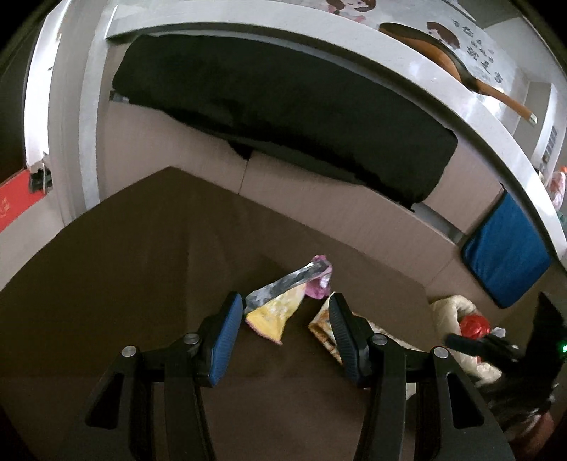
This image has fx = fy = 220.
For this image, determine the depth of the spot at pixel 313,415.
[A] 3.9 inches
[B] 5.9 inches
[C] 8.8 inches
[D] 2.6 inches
[B]

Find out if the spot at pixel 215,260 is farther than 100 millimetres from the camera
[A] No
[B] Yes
[B]

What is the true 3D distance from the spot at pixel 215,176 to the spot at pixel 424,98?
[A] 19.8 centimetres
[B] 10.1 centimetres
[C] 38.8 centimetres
[C]

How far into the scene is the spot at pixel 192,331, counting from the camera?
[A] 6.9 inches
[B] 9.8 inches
[A]

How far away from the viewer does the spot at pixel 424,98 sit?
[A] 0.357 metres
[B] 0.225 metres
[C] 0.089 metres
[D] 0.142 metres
[B]

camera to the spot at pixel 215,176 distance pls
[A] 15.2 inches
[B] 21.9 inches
[A]

